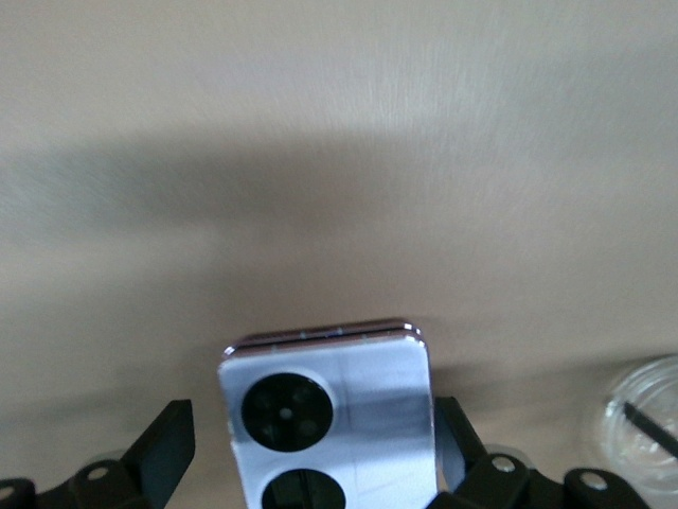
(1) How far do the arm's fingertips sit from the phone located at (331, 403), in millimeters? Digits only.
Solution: 21
